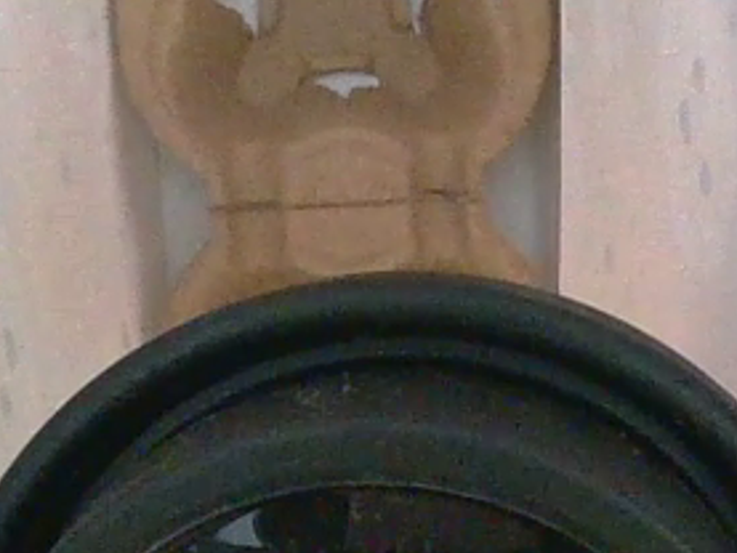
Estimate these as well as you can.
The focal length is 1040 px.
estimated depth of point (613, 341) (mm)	87
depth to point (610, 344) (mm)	87
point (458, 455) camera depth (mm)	73
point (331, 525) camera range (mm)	74
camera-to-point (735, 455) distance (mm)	87
